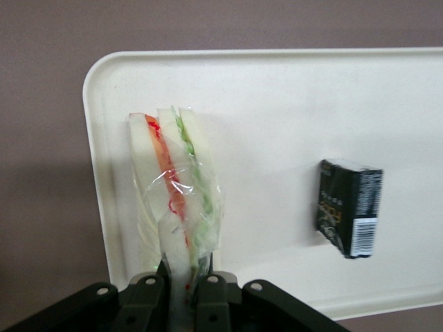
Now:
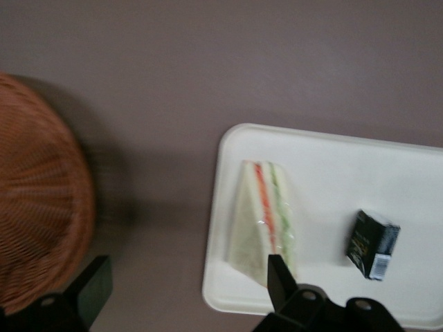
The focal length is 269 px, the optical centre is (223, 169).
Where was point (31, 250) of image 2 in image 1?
out of view
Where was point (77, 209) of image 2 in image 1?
out of view
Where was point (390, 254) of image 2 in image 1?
[375, 215]
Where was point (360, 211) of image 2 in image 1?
[324, 162]
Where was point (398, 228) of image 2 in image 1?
[380, 173]
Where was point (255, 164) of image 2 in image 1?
[146, 116]
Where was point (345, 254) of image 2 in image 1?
[315, 228]
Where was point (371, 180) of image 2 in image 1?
[330, 114]
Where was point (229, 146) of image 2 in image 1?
[97, 93]
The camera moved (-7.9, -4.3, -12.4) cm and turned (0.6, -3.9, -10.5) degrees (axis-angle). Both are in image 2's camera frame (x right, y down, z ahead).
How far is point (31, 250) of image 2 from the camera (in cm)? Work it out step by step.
Match in image 1: out of view, so can't triangulate
Estimated depth ≈ 34.4 cm
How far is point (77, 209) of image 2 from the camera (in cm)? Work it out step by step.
Match in image 1: out of view, so can't triangulate
Estimated depth ≈ 30.1 cm
